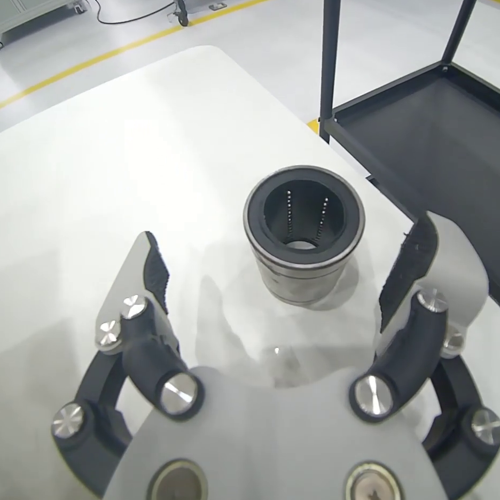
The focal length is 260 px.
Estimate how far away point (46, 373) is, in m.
0.140
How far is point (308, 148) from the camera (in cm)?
21.1
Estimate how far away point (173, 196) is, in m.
0.197
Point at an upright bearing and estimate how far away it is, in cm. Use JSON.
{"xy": [305, 260], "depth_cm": 9.4}
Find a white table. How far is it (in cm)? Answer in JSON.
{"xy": [112, 161], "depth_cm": 22.1}
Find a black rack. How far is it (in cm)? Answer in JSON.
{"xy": [489, 153], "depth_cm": 45.3}
